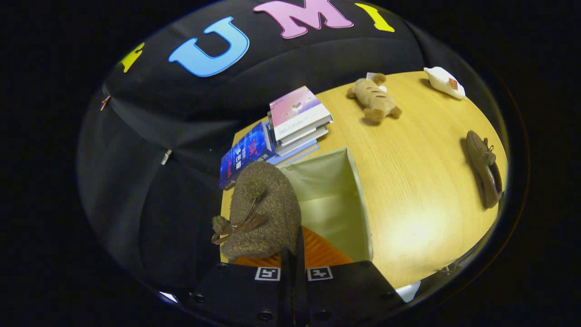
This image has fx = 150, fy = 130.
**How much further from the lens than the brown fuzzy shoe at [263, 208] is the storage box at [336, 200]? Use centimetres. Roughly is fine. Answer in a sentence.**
How much farther the storage box at [336, 200] is than the brown fuzzy shoe at [263, 208] from the camera: 20 centimetres.

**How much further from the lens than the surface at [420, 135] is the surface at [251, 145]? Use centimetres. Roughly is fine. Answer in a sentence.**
How much farther the surface at [251, 145] is than the surface at [420, 135] from the camera: 22 centimetres.

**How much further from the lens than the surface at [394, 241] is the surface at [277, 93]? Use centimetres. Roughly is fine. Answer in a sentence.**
How much farther the surface at [277, 93] is than the surface at [394, 241] from the camera: 38 centimetres.

